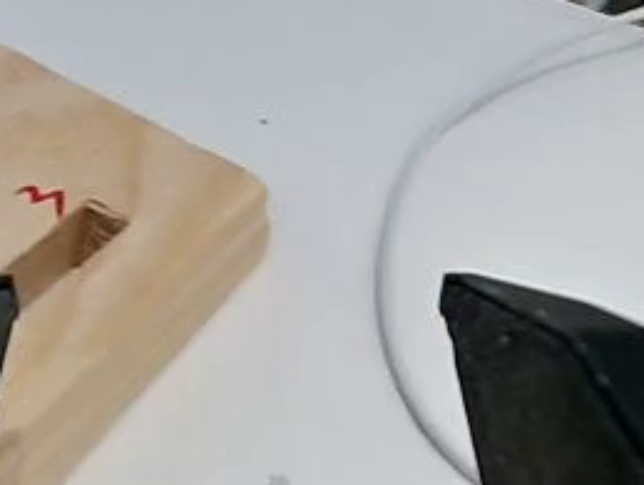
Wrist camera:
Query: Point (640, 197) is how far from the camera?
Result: approx. 25.0 centimetres
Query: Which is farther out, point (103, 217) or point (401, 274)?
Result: point (401, 274)
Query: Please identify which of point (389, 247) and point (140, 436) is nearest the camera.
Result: point (140, 436)
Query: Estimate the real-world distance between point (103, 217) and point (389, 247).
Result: approx. 8.5 centimetres
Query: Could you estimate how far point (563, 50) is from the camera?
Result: approx. 30.5 centimetres
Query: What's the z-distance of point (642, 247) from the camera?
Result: approx. 23.4 centimetres
